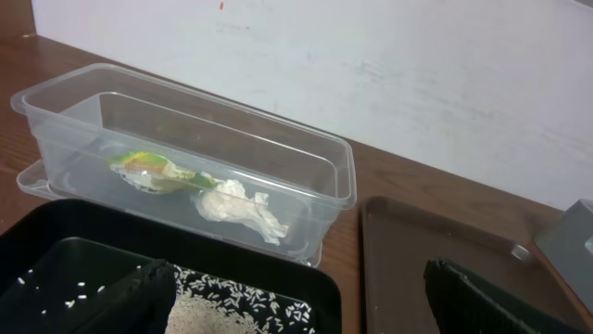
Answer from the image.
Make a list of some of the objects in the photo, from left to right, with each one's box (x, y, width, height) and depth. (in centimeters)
black tray: [0, 199, 341, 134]; 26.3 cm
clear plastic container: [11, 64, 346, 196]; 33.0 cm
crumpled white tissue: [193, 179, 95, 66]; 30.5 cm
brown tray: [361, 198, 227, 136]; 41.2 cm

